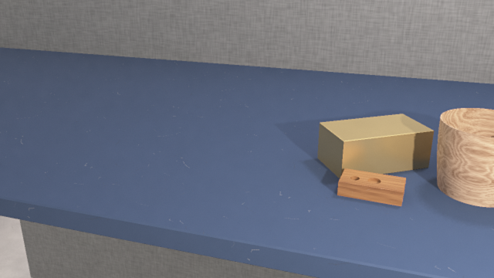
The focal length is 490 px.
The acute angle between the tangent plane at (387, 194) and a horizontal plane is 90 degrees.
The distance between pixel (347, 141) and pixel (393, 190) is 91mm.
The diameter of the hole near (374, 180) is 17mm.
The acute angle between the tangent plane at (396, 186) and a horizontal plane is 1 degree.
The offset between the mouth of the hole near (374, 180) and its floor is 4mm.
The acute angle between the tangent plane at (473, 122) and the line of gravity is 2 degrees.
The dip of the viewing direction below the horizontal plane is 22 degrees.
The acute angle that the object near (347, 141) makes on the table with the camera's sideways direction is 17 degrees.
